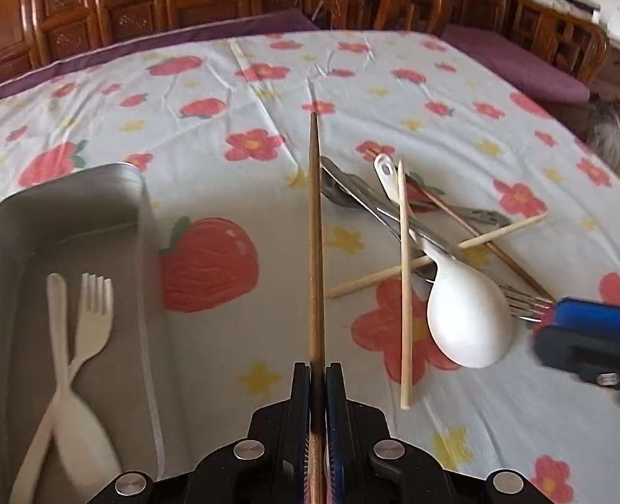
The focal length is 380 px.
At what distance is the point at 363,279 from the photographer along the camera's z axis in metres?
0.234

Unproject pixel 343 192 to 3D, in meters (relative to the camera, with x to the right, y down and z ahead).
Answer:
(0.024, -0.043, 0.276)

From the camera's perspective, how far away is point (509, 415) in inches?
6.93

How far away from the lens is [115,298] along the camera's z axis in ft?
0.704

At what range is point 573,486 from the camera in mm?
144

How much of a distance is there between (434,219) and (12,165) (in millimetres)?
432

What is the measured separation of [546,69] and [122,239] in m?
1.257

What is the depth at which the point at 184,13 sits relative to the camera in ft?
3.237

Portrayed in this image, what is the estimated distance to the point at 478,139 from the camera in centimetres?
36.9

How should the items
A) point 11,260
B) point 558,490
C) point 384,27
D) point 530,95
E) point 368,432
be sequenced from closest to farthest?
point 368,432 → point 558,490 → point 11,260 → point 384,27 → point 530,95

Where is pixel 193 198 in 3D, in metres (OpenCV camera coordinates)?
(-0.089, -0.042, 0.281)

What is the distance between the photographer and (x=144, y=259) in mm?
177

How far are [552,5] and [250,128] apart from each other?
1.580 m

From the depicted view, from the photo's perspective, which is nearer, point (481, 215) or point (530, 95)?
point (481, 215)

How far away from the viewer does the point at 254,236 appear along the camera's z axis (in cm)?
25.6

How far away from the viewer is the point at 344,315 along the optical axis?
0.218 meters

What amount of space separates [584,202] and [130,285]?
1.350 feet

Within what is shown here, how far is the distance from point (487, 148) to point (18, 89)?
3.712 feet

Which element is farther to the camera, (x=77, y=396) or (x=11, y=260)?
(x=11, y=260)

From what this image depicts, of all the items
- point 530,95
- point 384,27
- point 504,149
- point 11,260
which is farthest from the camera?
point 530,95

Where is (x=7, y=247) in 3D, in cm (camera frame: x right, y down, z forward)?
(-21.1, -0.8, 20.5)

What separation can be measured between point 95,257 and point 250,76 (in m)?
0.313

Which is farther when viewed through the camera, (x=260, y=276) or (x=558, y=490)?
(x=260, y=276)
